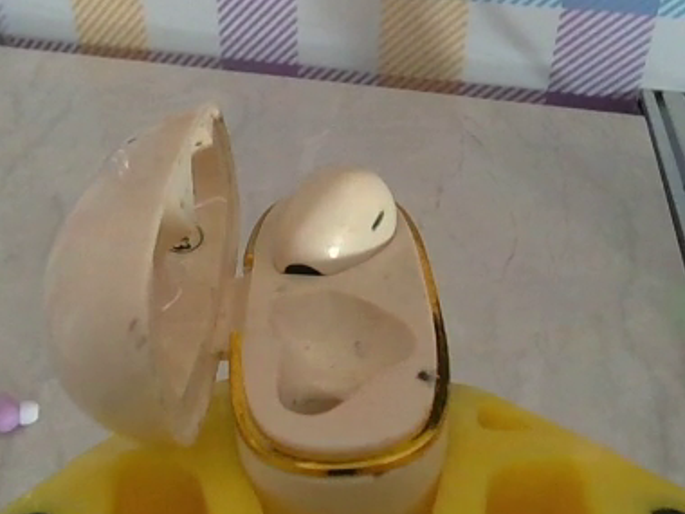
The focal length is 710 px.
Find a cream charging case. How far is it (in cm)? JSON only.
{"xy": [337, 446], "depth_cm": 6.3}
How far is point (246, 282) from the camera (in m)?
0.086
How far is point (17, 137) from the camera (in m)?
0.613
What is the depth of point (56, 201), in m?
0.535
